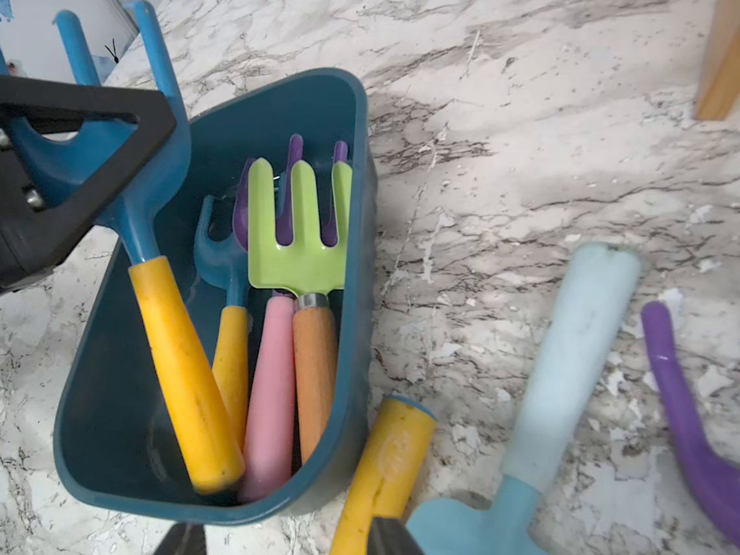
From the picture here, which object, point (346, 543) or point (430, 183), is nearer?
point (346, 543)

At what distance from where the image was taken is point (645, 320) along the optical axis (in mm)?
213

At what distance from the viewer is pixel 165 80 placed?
0.173m

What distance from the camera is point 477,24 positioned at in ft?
1.153

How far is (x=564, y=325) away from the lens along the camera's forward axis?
20.2 centimetres

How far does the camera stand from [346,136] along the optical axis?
0.300m

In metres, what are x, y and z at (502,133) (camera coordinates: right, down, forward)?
(0.075, -0.080, 0.292)

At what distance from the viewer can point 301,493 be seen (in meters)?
0.150

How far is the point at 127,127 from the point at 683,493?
0.241m

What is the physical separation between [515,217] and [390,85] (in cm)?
15.2

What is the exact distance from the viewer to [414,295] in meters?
0.253

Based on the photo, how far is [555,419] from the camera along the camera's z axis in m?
0.189

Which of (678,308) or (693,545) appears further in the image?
(678,308)

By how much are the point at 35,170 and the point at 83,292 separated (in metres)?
0.268

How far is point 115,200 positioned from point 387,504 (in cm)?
15.8

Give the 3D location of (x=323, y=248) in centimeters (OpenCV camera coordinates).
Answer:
(-2.7, -1.5, 24.2)

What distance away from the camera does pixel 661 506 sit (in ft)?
0.595

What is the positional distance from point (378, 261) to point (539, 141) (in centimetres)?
11.0

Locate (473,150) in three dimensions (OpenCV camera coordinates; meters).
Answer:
(0.059, -0.072, 0.292)

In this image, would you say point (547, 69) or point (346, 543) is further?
point (547, 69)

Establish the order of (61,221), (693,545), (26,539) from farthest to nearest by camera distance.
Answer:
(26,539)
(693,545)
(61,221)

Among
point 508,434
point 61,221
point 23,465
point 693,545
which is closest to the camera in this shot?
point 61,221

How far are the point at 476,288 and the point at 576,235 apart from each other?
52 mm
